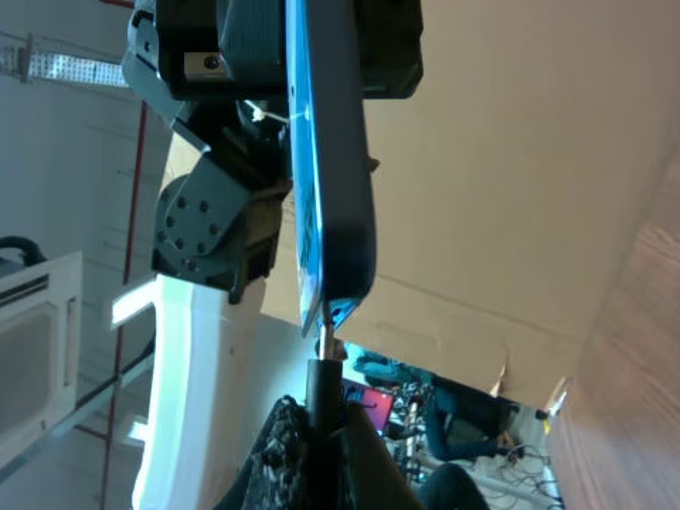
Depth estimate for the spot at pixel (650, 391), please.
about 56.8 cm
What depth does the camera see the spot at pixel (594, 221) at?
about 74.5 cm
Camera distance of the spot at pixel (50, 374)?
about 250.8 cm
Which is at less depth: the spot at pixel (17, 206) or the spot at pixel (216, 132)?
the spot at pixel (216, 132)
